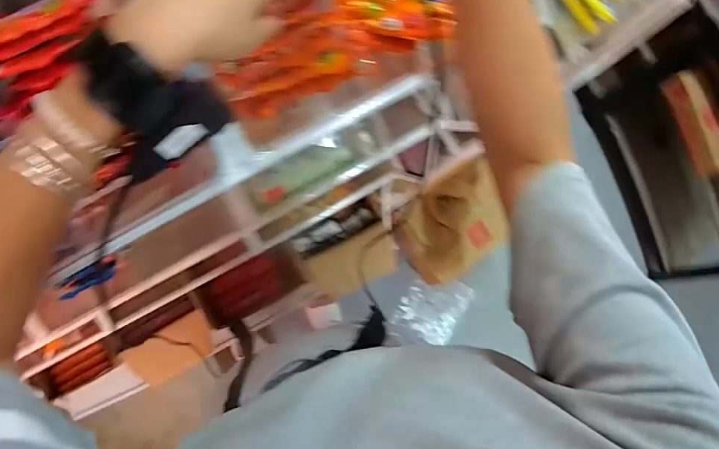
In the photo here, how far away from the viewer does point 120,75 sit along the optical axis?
187mm

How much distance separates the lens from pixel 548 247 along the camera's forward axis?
10.85 inches

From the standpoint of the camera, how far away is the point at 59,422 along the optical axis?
0.221 m

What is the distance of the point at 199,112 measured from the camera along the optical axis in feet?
0.779

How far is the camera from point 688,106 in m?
1.166

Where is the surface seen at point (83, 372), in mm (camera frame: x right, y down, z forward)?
(-612, 352, 866)

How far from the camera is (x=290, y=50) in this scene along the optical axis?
0.388m

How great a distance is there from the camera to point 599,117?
1570 millimetres

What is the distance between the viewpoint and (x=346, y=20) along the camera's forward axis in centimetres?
37.6

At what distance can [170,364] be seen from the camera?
3.626 feet

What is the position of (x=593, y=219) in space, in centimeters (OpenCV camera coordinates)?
(15.6, -0.2, 27.4)
